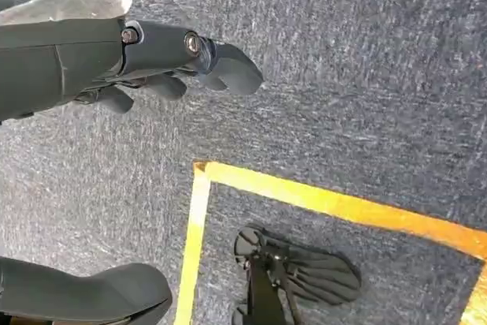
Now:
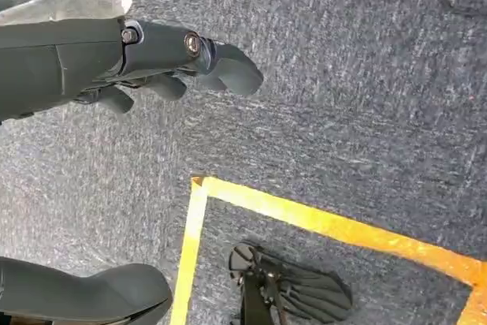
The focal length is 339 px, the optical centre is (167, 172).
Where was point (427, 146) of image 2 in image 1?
[435, 118]
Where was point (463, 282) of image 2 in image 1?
[475, 257]
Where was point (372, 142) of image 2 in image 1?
[377, 117]
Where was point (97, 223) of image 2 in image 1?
[100, 214]
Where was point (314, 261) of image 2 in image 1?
[321, 242]
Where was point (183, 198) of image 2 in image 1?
[186, 184]
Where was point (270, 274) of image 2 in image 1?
[277, 257]
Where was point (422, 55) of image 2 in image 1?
[428, 24]
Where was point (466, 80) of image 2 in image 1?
[474, 48]
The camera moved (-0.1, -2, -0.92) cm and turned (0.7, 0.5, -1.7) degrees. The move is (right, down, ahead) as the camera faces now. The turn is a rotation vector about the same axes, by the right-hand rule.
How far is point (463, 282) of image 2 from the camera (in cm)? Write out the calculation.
Same point in image 1: (475, 257)
Lens distortion: too large to triangulate
Depth: about 46.5 cm
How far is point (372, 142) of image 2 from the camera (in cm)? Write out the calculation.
Same point in image 1: (377, 117)
Lens distortion: small
With the camera's turn undone = (377, 117) rotated by (-0.7, -0.5, 1.7) degrees = (374, 128)
Parallax in y = 128 - 142 = -14 px
Pixels from centre = 128 - 172 = -44 px
Depth = (focal length * move down - pixels from centre * move ahead) / parallax = (339 * (-2) - (-44) * (-0.92)) / (-14) = (-678 - 40.48) / (-14) = -718.48 / (-14) = 51.3 cm
